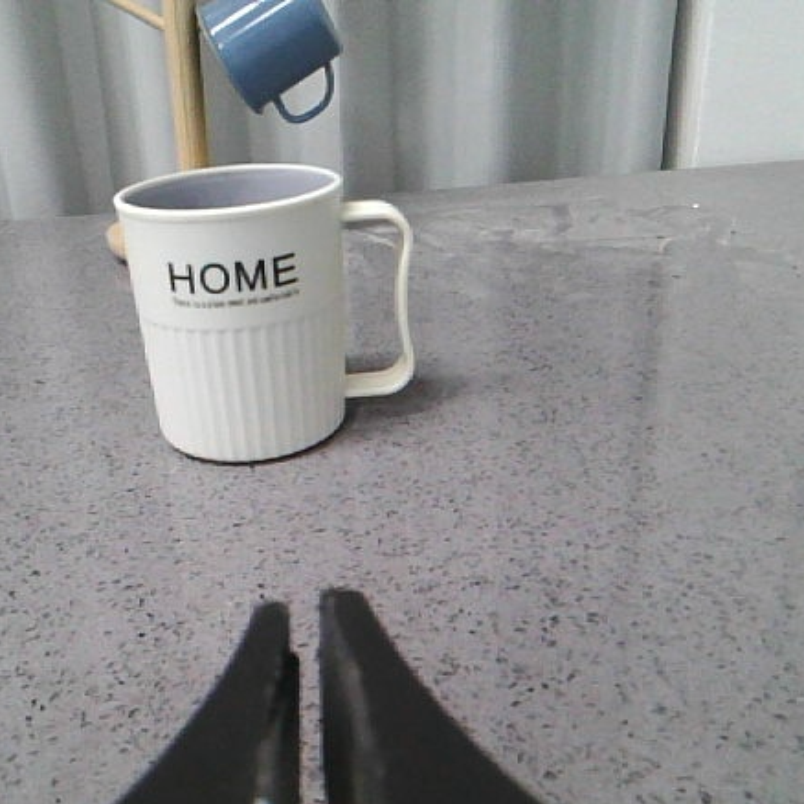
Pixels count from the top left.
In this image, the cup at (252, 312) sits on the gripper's left.
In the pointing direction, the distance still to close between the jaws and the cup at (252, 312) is 19.1 cm.
